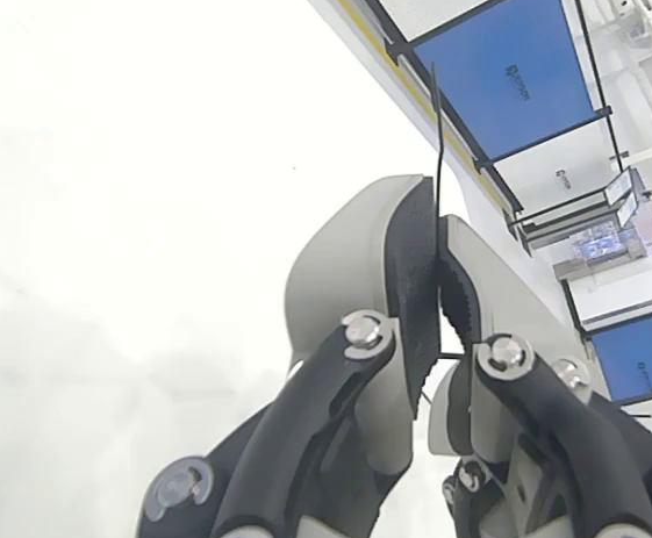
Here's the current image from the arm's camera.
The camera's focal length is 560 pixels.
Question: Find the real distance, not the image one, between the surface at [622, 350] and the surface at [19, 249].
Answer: Approximately 3897 millimeters.

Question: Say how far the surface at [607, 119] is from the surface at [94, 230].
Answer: Approximately 3445 millimeters.

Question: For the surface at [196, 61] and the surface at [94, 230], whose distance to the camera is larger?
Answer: The surface at [196, 61].

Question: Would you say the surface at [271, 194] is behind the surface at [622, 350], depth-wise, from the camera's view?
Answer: No.

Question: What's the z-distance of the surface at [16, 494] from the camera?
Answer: Approximately 184 millimeters.

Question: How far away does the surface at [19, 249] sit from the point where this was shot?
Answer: Approximately 206 millimeters.

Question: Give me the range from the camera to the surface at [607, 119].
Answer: Approximately 2967 millimeters.

